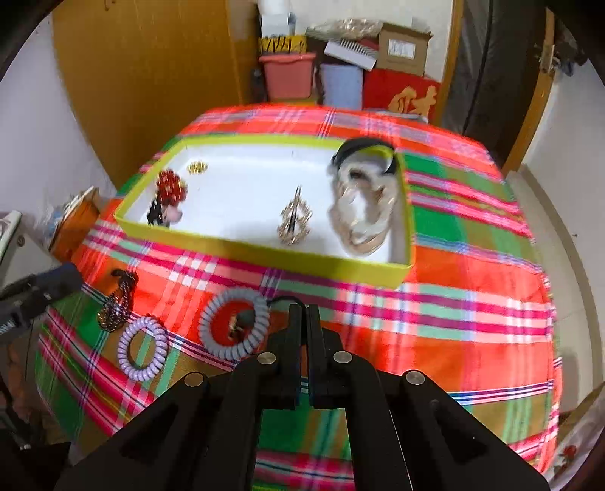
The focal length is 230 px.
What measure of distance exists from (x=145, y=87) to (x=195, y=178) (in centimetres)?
70.4

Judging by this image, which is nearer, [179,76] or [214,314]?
[214,314]

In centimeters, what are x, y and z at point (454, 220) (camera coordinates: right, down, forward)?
(16.3, -3.6, 20.7)

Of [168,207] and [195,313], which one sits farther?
[168,207]

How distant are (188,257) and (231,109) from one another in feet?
1.167

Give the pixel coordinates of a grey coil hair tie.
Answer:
(235, 324)

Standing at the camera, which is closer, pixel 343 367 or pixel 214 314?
pixel 343 367

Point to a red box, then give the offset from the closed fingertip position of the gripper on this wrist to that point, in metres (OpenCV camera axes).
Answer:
(408,98), offset (0.524, -0.791, 0.729)

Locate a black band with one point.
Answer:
(362, 145)

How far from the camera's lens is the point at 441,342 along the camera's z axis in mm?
142

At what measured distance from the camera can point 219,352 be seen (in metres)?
0.144

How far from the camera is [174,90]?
559 millimetres

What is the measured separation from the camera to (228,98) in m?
0.617

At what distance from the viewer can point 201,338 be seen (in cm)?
15.0

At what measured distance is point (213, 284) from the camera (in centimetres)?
17.6

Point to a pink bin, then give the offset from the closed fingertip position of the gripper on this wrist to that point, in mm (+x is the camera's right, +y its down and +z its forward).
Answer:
[289, 76], offset (-49, -742, 597)

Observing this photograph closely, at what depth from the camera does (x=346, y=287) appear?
0.170 meters

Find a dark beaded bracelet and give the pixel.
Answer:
(115, 308)

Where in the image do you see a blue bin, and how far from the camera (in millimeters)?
(340, 85), 789 millimeters

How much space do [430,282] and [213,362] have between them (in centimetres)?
17.7

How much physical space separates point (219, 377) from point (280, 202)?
0.585ft

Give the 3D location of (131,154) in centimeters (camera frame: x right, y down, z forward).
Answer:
(-75.9, -44.4, 76.3)

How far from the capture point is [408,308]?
159 millimetres
